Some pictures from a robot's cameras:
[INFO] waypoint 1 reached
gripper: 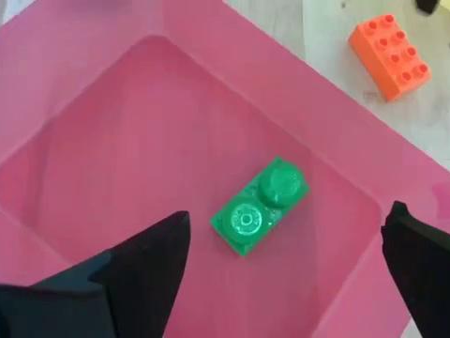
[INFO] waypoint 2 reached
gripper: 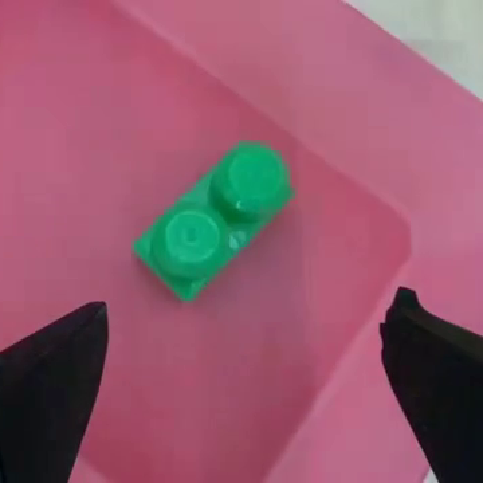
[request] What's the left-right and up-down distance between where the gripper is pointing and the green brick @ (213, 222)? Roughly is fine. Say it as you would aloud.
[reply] one centimetre left / one centimetre up
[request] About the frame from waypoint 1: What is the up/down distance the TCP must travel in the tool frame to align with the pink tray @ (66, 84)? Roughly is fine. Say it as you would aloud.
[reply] four centimetres up
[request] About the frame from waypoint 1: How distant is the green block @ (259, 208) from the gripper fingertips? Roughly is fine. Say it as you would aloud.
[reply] seven centimetres
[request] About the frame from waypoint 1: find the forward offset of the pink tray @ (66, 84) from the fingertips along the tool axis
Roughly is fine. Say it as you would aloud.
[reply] twelve centimetres
